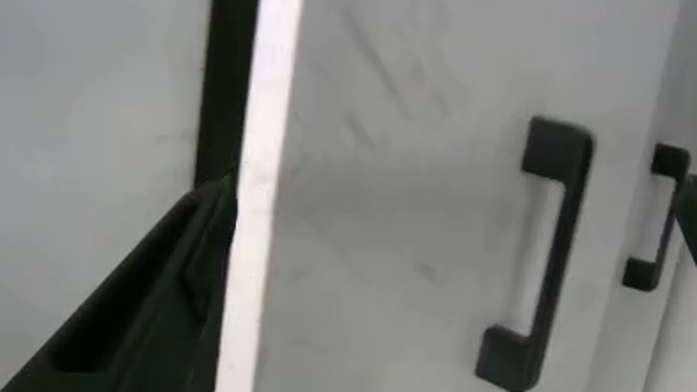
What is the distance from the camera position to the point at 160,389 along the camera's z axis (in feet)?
0.301

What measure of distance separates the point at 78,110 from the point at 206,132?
0.099 feet

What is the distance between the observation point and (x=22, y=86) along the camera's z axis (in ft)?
0.438

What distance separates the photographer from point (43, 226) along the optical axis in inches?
5.53

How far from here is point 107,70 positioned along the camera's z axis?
0.142 m

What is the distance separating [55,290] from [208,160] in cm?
4.9

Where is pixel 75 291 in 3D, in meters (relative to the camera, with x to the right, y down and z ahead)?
(-0.065, 0.023, 0.147)

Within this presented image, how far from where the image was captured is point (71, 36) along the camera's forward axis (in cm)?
13.7

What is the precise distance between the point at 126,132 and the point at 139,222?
0.074 ft

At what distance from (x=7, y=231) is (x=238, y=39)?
71 millimetres

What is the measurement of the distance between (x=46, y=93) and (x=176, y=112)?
2.8 cm

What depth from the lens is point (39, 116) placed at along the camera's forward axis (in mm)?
136

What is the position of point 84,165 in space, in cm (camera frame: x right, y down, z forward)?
(-6.1, -0.7, 14.3)

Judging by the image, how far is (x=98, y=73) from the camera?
0.463 feet

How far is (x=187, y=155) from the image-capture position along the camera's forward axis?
156mm

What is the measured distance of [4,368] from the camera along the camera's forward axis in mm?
141

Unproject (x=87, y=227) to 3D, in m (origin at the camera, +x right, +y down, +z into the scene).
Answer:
(-0.062, 0.008, 0.146)

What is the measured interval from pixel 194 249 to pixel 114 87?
5.7 centimetres
